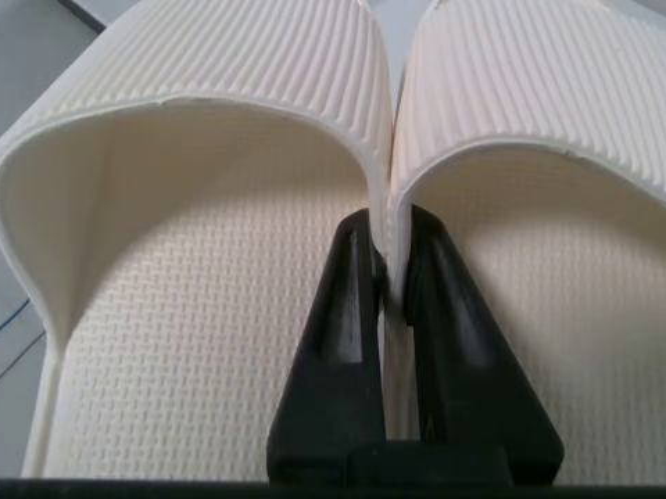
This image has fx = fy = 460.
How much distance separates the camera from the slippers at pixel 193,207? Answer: It's 22 cm away.
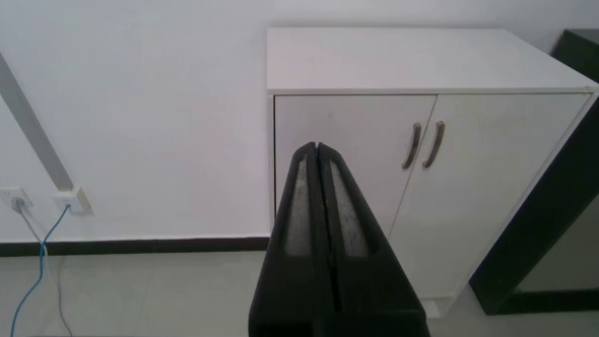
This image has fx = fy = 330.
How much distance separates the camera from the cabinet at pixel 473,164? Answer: It's 58 cm away.
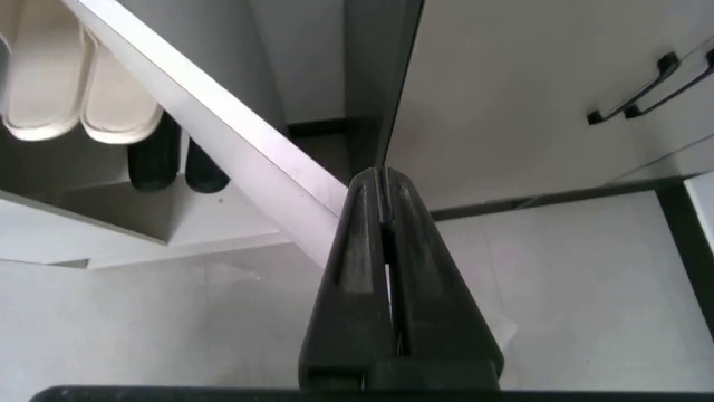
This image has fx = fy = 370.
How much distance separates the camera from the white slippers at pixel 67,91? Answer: It's 37 cm away.
